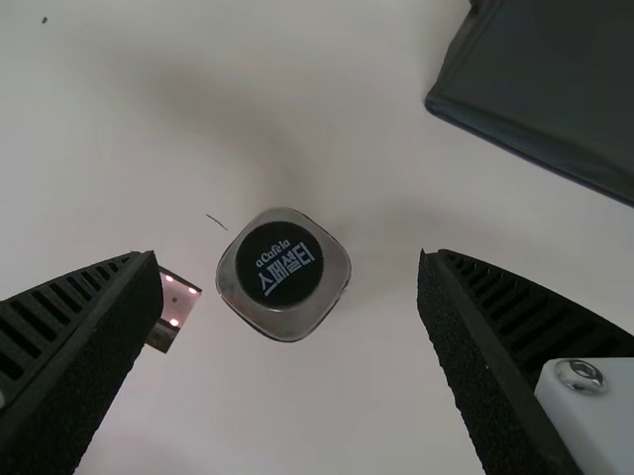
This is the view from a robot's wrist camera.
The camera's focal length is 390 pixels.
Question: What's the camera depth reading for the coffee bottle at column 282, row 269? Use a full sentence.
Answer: In this image, the depth of the coffee bottle at column 282, row 269 is roughly 16.7 cm.

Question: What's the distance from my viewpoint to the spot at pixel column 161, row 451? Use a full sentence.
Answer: Looking through the camera, the spot at pixel column 161, row 451 is about 30.1 cm away.

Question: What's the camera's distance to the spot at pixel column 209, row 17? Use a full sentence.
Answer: Seen from the camera, the spot at pixel column 209, row 17 lies at a depth of 36.8 cm.

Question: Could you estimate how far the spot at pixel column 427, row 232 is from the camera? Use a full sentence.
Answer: Looking through the camera, the spot at pixel column 427, row 232 is about 34.3 cm away.

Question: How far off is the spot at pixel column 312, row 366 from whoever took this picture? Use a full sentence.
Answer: In this image, the depth of the spot at pixel column 312, row 366 is roughly 31.8 cm.

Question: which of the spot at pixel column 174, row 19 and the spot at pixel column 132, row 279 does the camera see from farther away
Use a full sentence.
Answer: Measured from the camera, the farther of the spot at pixel column 174, row 19 and the spot at pixel column 132, row 279 is the spot at pixel column 174, row 19.

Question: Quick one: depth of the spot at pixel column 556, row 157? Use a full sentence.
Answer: The spot at pixel column 556, row 157 has a depth from the camera of 34.2 cm.

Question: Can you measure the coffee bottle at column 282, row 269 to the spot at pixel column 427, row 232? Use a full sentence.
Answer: Measured in 3D, the distance from the coffee bottle at column 282, row 269 to the spot at pixel column 427, row 232 is 20.9 cm.

